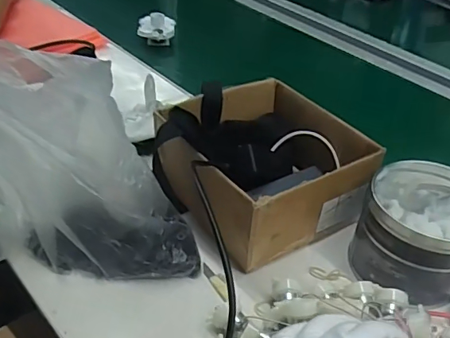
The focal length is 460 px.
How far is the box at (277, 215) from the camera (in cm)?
55.5
